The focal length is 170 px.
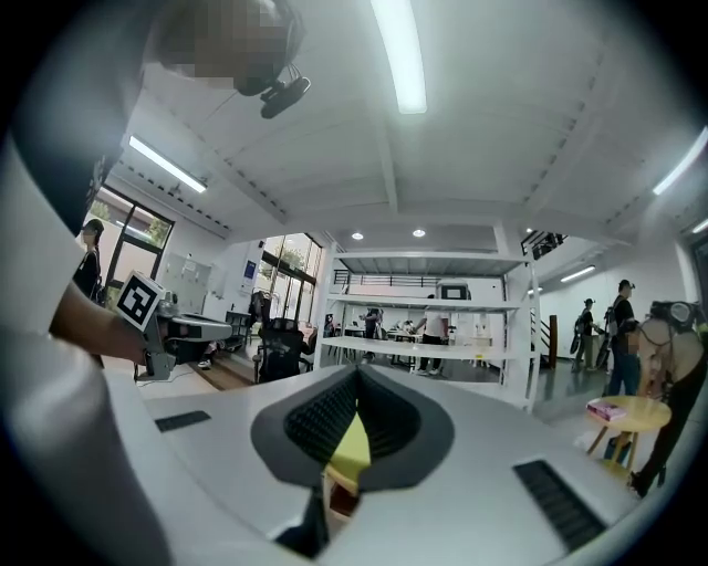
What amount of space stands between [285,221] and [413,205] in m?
2.198

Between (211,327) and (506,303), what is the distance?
1.740 metres

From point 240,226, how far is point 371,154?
3258 mm

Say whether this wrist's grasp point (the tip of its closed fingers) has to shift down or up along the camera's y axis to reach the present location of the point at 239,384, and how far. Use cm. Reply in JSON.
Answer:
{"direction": "down", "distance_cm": 136.0}

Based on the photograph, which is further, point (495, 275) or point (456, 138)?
point (495, 275)

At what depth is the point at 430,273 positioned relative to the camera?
1881mm

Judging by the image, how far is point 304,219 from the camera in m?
2.708

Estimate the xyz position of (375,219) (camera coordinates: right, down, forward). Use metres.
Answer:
(0.258, -0.914, 2.303)

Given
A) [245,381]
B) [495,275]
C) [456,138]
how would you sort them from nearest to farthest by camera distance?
[456,138], [495,275], [245,381]

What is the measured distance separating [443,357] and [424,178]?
1921 mm

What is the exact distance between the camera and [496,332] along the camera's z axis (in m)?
3.058

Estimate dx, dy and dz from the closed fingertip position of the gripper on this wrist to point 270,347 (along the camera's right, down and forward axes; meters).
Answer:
(-1.045, 0.729, 1.713)

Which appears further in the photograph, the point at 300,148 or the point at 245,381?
the point at 245,381

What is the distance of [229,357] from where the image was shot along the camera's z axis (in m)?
2.631

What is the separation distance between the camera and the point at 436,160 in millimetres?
1457

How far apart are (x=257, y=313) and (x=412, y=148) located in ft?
16.225

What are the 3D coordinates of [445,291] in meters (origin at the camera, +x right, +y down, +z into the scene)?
(0.818, 0.076, 1.458)

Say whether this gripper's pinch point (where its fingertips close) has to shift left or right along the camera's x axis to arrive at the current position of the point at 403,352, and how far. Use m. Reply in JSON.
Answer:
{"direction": "right", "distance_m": 0.373}

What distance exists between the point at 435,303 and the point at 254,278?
4835 millimetres

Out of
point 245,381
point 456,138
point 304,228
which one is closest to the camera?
point 456,138

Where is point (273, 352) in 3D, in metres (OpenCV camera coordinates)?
(-1.015, 0.838, 1.824)

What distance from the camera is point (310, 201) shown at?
239.9cm

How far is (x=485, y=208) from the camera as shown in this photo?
1.826 metres

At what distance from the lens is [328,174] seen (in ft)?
6.029

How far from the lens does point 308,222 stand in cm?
268.2

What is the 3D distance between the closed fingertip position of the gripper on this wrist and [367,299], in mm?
1378

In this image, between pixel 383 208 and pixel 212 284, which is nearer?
pixel 383 208
